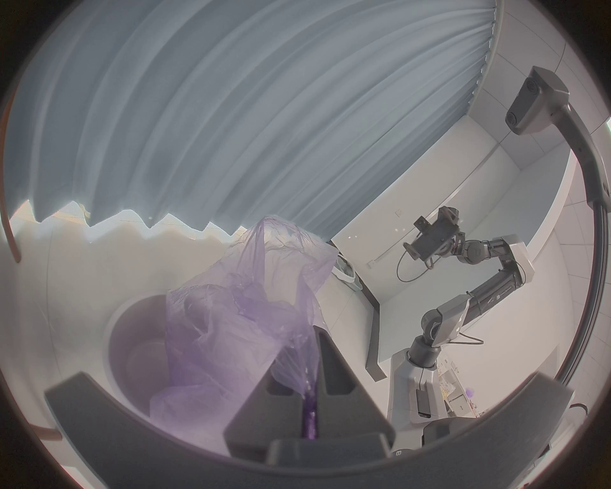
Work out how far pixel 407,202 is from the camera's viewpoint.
about 1.67 m
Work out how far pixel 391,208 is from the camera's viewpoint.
about 1.75 m
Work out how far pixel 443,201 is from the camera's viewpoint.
about 1.51 m
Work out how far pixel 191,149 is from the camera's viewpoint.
about 0.37 m
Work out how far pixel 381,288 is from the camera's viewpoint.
about 1.83 m
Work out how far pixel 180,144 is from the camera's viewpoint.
about 0.33 m
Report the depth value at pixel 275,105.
about 0.43 m
